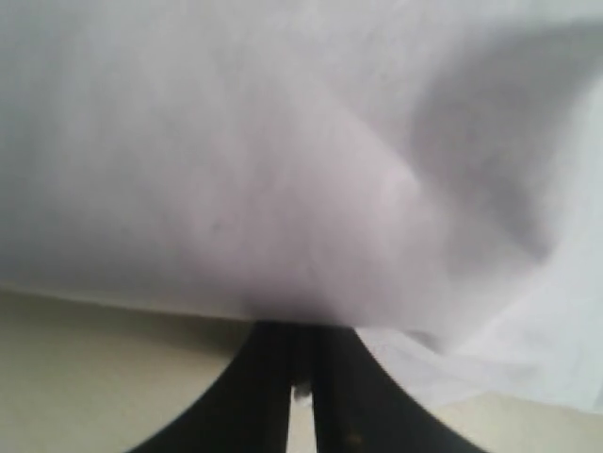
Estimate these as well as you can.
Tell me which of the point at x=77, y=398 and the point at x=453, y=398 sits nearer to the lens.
Looks like the point at x=77, y=398.
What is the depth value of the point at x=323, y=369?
Maybe 0.087m.
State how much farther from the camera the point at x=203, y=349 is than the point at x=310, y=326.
I'd say 0.022m.
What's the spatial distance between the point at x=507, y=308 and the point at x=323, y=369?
0.093m
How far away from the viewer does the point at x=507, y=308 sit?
Roughly 0.155m.
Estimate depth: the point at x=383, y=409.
I'd estimate 0.072m.
